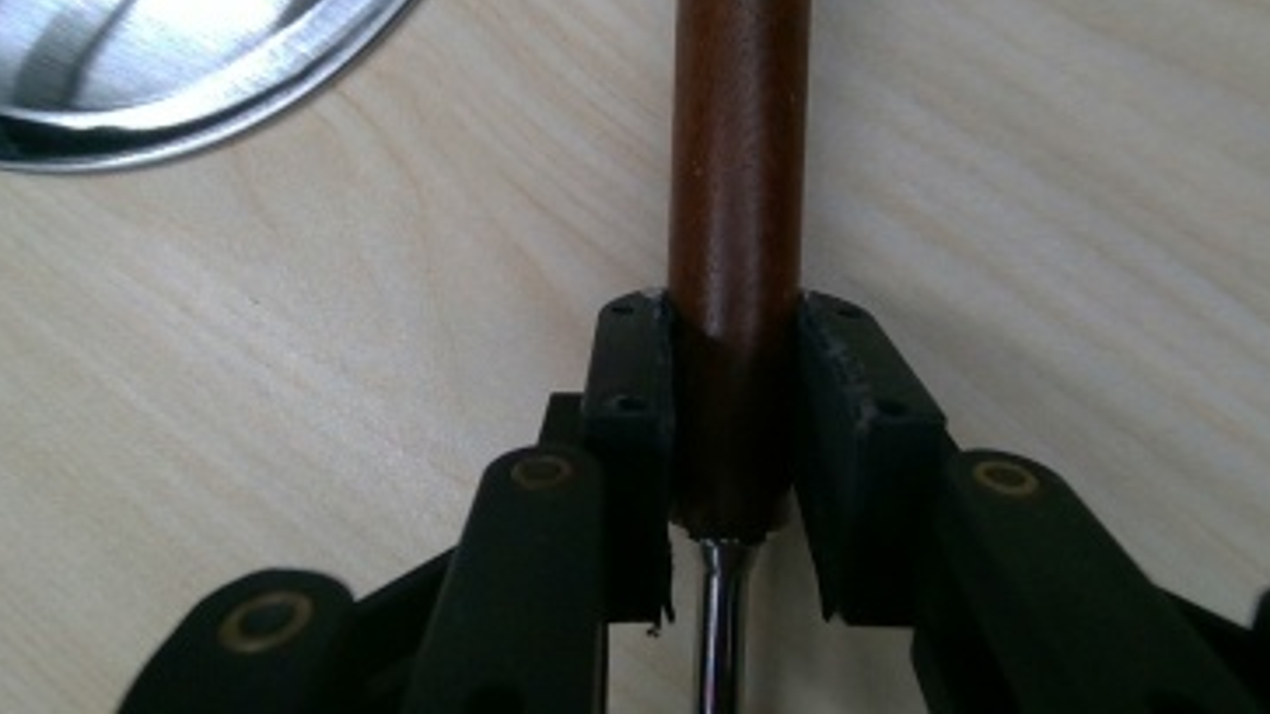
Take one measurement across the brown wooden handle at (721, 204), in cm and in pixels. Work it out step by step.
True size ~ 1.5 cm
Endpoints: (674, 203), (800, 208)
Size in pixels = sqrt((800 - 674)**2 + (208 - 203)**2) = 126 px
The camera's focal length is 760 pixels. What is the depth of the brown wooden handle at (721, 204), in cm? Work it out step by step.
Distance from the camera = focal length * true size / size in pixels = 760 * 1.5 / 126 = 9.0 cm
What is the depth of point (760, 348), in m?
0.09
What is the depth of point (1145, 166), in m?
0.11
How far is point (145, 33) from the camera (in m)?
0.13
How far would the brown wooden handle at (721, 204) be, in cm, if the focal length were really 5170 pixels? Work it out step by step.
Distance from the camera = focal length * true size / size in pixels = 5170 * 1.5 / 126 = 61.5 cm
